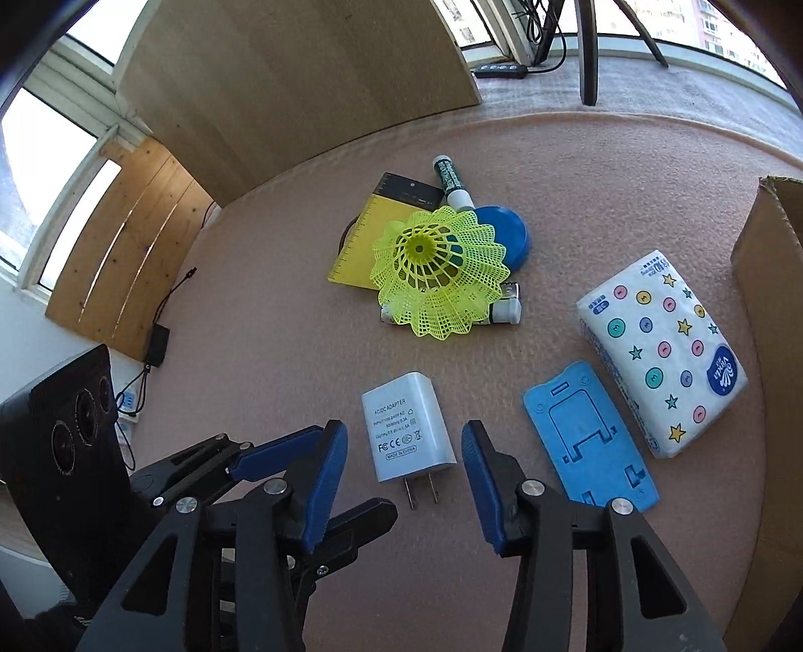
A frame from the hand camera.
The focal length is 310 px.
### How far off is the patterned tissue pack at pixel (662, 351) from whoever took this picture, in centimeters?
8.8 cm

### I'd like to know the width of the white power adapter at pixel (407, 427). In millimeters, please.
38 mm

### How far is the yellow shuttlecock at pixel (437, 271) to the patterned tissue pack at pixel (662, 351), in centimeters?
12.6 cm

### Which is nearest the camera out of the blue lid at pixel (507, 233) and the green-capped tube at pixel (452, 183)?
the blue lid

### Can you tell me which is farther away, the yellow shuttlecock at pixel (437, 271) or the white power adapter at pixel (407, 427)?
the yellow shuttlecock

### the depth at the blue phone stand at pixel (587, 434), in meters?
0.113 m

